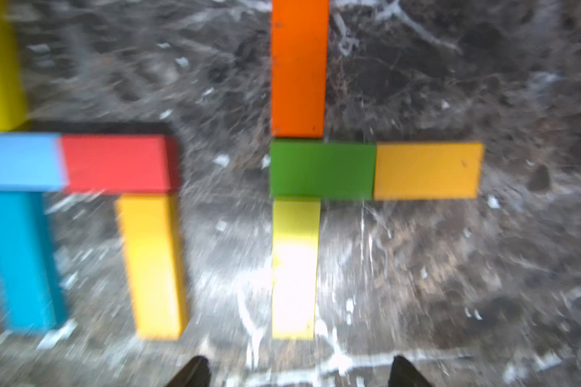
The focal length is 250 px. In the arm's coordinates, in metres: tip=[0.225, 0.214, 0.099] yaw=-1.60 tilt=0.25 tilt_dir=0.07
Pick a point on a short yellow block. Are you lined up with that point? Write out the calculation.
Short yellow block: pixel (296, 214)
Spot straight below the gripper: (301, 282)
Offset right in the image ≈ -0.003 m
Offset up in the image ≈ 0.042 m
Image right, in the arm's axes = (cos(yaw), sin(yaw)) = (cos(-1.60), sin(-1.60)) = (-0.029, -1.000)
Image up, in the arm's axes = (-sin(yaw), cos(yaw)) = (1.000, -0.029)
Move = offset right · image right + offset up · image up = -0.003 · (-0.029, -1.000) + 0.042 · (1.000, -0.029) = (0.042, 0.002) m
New position = tip + move = (0.225, 0.214) + (0.042, 0.002) = (0.267, 0.216) m
Distance to move = √(0.042² + 0.002²) = 0.042 m
Lined up (within 0.02 m)? 0.042 ≥ 0.02, so no
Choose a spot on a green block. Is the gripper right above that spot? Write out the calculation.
Green block: pixel (318, 169)
Spot straight below the gripper: (301, 282)
Offset right in the image ≈ 0.010 m
Offset up in the image ≈ 0.067 m
Image right, in the arm's axes = (cos(yaw), sin(yaw)) = (cos(-1.60), sin(-1.60)) = (-0.029, -1.000)
Image up, in the arm's axes = (-sin(yaw), cos(yaw)) = (1.000, -0.029)
Move = offset right · image right + offset up · image up = 0.010 · (-0.029, -1.000) + 0.067 · (1.000, -0.029) = (0.067, -0.012) m
New position = tip + move = (0.225, 0.214) + (0.067, -0.012) = (0.292, 0.202) m
Distance to move = √(0.067² + (-0.012)²) = 0.068 m
Lined up (within 0.02 m)? 0.068 ≥ 0.02, so no
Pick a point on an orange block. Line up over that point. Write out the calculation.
Orange block: pixel (299, 18)
Spot straight below the gripper: (301, 282)
Offset right in the image ≈ -0.002 m
Offset up in the image ≈ 0.138 m
Image right, in the arm's axes = (cos(yaw), sin(yaw)) = (cos(-1.60), sin(-1.60)) = (-0.029, -1.000)
Image up, in the arm's axes = (-sin(yaw), cos(yaw)) = (1.000, -0.029)
Move = offset right · image right + offset up · image up = -0.002 · (-0.029, -1.000) + 0.138 · (1.000, -0.029) = (0.138, -0.002) m
New position = tip + move = (0.225, 0.214) + (0.138, -0.002) = (0.363, 0.212) m
Distance to move = √(0.138² + (-0.002)²) = 0.138 m
Lined up already (within 0.02 m)? 0.138 ≥ 0.02, so no
